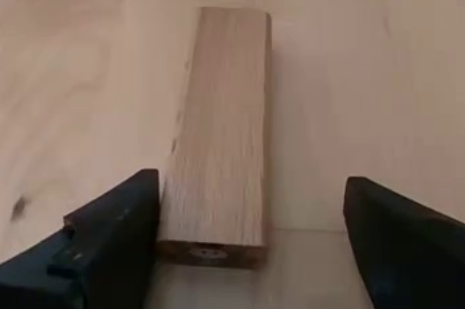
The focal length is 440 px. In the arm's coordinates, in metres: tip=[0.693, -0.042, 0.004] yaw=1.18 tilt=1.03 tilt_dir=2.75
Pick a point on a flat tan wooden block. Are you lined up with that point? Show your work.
Flat tan wooden block: pixel (220, 134)
Where the gripper would land if lowered straight down: (263, 199)
Offset right in the image ≈ -0.010 m
Offset up in the image ≈ 0.010 m
Image right, in the arm's axes = (cos(yaw), sin(yaw)) = (cos(1.18), sin(1.18)) = (0.381, 0.925)
Image up, in the arm's axes = (-sin(yaw), cos(yaw)) = (-0.925, 0.381)
Move = offset right × image right + offset up × image up = -0.010 × (0.381, 0.925) + 0.010 × (-0.925, 0.381) = (-0.013, -0.005) m
Goal = tip + move = (0.693, -0.042) + (-0.013, -0.005) = (0.680, -0.047) m
Length of the move = √((-0.013)² + (-0.005)²) = 0.014 m
Lined up (within 0.02 m)? 0.014 < 0.02, so yes
